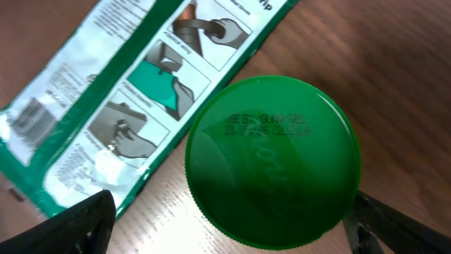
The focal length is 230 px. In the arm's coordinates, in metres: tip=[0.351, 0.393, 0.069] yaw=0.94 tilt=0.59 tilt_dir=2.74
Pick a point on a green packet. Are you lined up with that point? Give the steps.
Green packet: pixel (97, 118)
Where the gripper would land: (222, 210)
Offset right in the picture ≈ -0.106 m
Offset up in the picture ≈ 0.050 m
Picture right, in the arm's axes = (cos(yaw), sin(yaw)) = (cos(0.94), sin(0.94)) = (0.590, 0.808)
Picture up, in the arm's axes = (-sin(yaw), cos(yaw)) = (-0.808, 0.590)
Move = offset right × picture right + offset up × picture up = -0.106 × (0.590, 0.808) + 0.050 × (-0.808, 0.590) = (-0.103, -0.056) m
Goal = tip + move = (0.351, 0.393) + (-0.103, -0.056) = (0.248, 0.337) m
Length of the move = √((-0.103)² + (-0.056)²) = 0.117 m
Lined up (within 0.02 m)? 0.117 ≥ 0.02, so no
